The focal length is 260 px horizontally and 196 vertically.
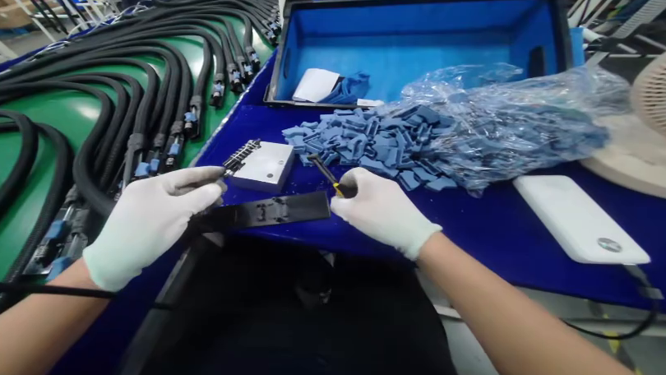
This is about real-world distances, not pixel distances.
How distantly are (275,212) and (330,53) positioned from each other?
0.72 metres

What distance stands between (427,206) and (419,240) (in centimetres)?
16.1

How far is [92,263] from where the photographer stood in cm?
19.8

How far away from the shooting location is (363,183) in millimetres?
350

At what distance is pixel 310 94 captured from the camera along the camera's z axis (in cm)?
71.5

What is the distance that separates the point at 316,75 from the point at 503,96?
0.46m

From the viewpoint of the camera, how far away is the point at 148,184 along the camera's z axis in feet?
0.76

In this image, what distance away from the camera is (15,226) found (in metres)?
0.41

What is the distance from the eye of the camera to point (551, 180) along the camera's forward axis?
0.46 meters

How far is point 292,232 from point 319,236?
0.05 meters

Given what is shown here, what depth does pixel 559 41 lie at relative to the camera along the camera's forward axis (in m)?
0.61

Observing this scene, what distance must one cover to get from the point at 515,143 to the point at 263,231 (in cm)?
40.4

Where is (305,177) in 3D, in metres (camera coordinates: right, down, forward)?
(-0.052, -0.025, 0.479)

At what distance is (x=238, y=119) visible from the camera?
1.839 ft

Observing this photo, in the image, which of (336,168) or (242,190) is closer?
(242,190)

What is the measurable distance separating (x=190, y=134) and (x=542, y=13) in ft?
3.00

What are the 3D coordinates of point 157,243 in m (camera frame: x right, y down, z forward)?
(-0.157, 0.068, 0.221)

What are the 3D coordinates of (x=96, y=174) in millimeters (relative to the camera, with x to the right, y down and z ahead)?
(-500, -27, 460)

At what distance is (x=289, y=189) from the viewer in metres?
0.46
